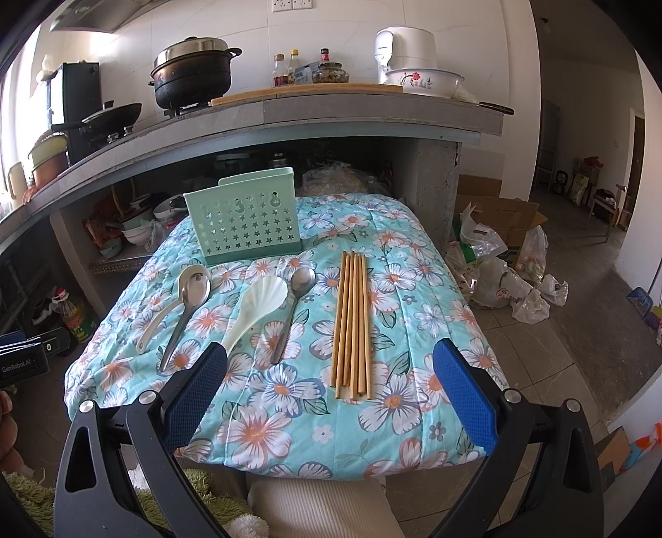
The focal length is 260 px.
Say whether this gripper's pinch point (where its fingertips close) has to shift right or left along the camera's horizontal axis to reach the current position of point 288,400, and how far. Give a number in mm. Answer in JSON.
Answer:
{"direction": "left", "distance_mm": 39}

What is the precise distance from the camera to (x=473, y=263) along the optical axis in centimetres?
77.6

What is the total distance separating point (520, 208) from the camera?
844 mm

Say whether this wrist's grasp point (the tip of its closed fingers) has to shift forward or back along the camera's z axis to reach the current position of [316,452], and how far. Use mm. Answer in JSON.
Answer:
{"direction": "forward", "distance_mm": 46}

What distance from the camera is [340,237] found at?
448 mm

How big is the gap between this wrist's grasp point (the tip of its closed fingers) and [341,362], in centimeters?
14.0

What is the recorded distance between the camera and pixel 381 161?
950 mm

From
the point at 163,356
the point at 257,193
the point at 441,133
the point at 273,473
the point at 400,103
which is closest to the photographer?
the point at 273,473

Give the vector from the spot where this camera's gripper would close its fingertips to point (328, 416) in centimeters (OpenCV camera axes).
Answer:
(-0.1, 9.2, 7.5)

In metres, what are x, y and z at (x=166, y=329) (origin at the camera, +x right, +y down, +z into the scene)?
(-0.230, 0.079, 0.301)

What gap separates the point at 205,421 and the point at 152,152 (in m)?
0.629

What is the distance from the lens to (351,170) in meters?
0.739

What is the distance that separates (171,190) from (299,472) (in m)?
1.345

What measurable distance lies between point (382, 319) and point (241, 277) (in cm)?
22.6

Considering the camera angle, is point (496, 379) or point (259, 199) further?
point (259, 199)

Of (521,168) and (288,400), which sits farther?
(521,168)

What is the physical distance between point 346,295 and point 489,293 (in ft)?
2.754

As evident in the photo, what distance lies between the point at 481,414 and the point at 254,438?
19.6 centimetres

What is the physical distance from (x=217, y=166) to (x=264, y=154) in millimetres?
201

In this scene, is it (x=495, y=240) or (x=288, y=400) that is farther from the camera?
(x=495, y=240)

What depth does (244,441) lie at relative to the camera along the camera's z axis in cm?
18.3

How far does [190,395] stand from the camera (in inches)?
2.92

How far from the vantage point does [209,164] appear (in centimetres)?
92.9

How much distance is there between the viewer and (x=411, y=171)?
65.8 centimetres

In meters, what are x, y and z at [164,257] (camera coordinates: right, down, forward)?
(-0.340, -0.033, 0.447)

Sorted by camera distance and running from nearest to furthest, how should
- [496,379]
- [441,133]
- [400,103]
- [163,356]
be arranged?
[496,379] → [163,356] → [400,103] → [441,133]

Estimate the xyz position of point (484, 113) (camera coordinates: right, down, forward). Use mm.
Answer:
(399, -408, 461)
